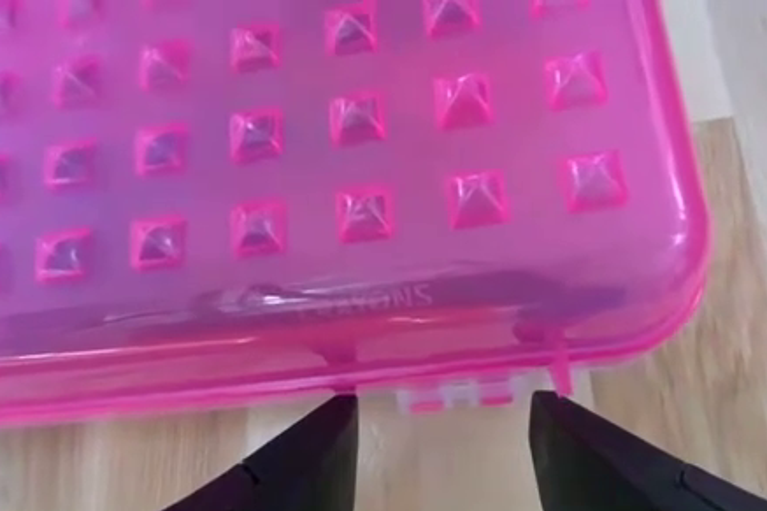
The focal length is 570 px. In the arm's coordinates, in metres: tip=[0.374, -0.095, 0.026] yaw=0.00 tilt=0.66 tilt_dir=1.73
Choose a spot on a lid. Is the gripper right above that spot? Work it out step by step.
Lid: pixel (260, 199)
Where the gripper would land: (452, 437)
Error right in the image ~ -0.028 m
Error up in the image ~ 0.032 m
Image right, in the arm's axes = (cos(yaw), sin(yaw)) = (cos(0.00), sin(0.00)) = (1.000, 0.000)
Image up, in the arm's axes = (-sin(yaw), cos(yaw)) = (0.000, 1.000)
Move = error right * image right + error up * image up = -0.028 * (1.000, 0.000) + 0.032 * (0.000, 1.000) = (-0.028, 0.032) m
New position = tip + move = (0.374, -0.095) + (-0.028, 0.032) = (0.346, -0.063) m
Distance to move = sqrt((-0.028)**2 + 0.032**2) = 0.043 m
Lined up (within 0.02 m)? 0.043 >= 0.02, so no
